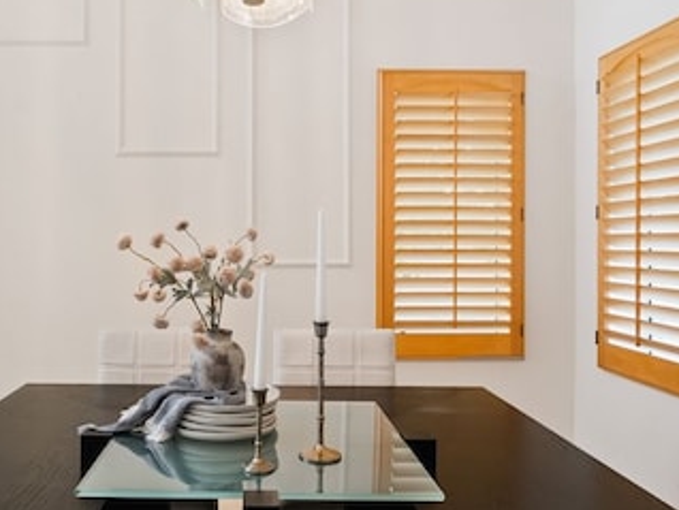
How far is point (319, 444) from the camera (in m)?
1.603
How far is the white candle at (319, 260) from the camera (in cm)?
157.5
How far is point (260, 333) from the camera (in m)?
1.410
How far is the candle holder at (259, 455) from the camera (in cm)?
147.6
